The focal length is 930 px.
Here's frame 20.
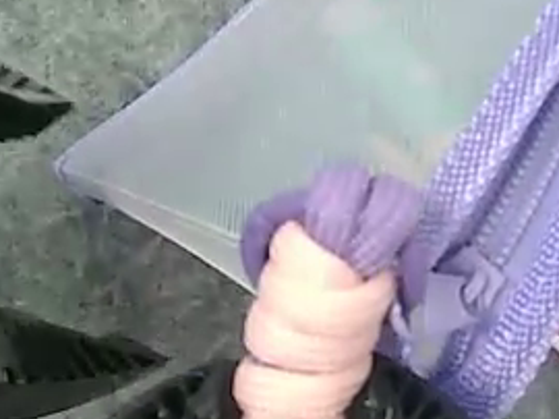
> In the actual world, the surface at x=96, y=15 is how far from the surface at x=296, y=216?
~230 millimetres
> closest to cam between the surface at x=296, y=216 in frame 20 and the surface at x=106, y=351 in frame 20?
the surface at x=296, y=216 in frame 20
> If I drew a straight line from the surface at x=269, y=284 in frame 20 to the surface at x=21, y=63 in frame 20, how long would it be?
~231 millimetres
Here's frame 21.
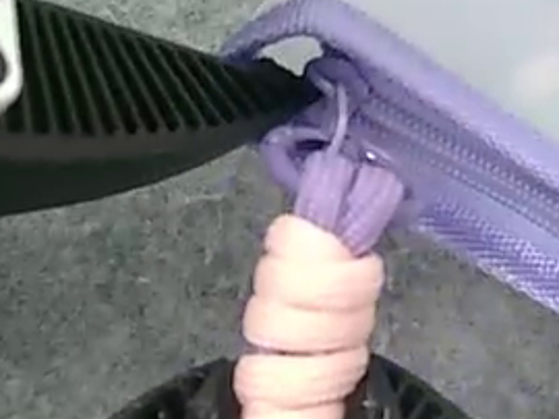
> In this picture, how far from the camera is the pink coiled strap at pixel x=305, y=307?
~123 millimetres
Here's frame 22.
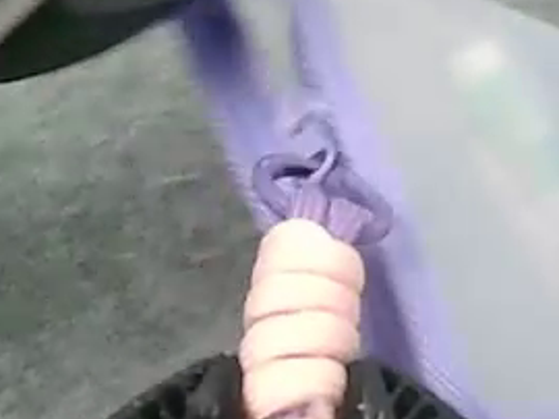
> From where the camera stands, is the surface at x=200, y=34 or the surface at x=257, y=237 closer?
the surface at x=200, y=34
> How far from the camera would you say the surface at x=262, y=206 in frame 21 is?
~303 millimetres
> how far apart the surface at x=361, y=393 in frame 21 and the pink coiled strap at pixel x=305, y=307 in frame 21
~14 millimetres
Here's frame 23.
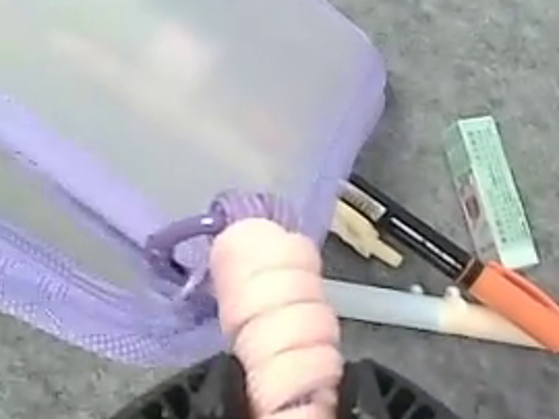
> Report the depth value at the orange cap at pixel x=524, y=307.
~324 millimetres
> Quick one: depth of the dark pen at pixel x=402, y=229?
~336 millimetres
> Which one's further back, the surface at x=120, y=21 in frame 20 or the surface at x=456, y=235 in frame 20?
the surface at x=120, y=21 in frame 20
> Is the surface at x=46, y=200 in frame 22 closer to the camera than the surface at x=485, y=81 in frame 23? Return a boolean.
true
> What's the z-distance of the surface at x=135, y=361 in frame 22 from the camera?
~303 millimetres
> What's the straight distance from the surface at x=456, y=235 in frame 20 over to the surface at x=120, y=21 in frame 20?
~229 millimetres
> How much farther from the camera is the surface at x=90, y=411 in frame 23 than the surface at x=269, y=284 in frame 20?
174 millimetres
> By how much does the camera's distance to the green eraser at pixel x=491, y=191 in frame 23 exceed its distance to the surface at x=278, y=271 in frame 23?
~200 millimetres
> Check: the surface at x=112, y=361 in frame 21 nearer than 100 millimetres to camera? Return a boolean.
false
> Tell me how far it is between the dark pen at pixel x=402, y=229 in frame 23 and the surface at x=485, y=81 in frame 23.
~80 millimetres
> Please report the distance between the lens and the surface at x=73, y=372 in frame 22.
~300 millimetres
